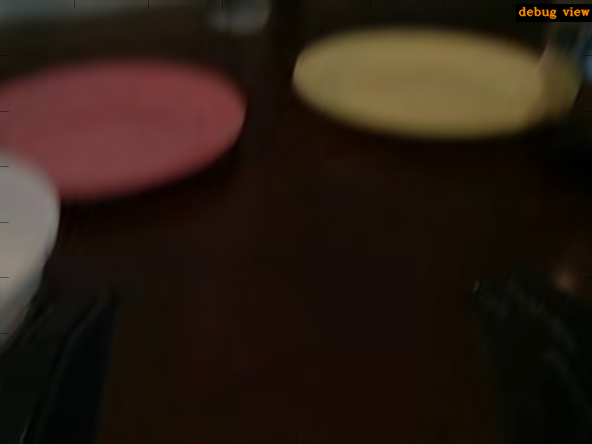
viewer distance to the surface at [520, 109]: 18 inches
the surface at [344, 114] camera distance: 17 inches
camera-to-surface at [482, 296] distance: 4 inches
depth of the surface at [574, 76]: 15 inches
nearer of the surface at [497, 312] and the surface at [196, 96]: the surface at [497, 312]
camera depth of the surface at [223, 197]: 14 inches
